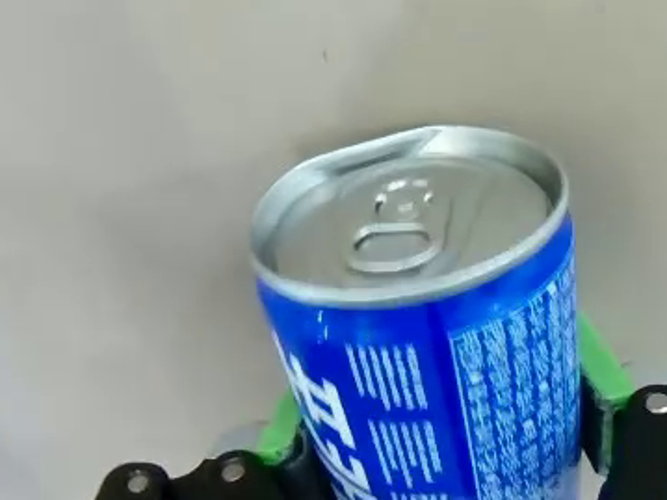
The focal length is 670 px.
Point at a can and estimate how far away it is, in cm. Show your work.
Location: (417, 250)
Opposite edges: (286, 369), (575, 333)
Apparent size = √((575 - 286)² + (369 - 333)²) = 291 px
Actual size ≈ 4.6 cm
Distance from the camera = focal length × actual size / apparent size = 670 × 4.6 / 291 = 10.6 cm
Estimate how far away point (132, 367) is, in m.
0.160
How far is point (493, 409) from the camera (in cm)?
9.6
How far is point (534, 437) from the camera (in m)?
0.102
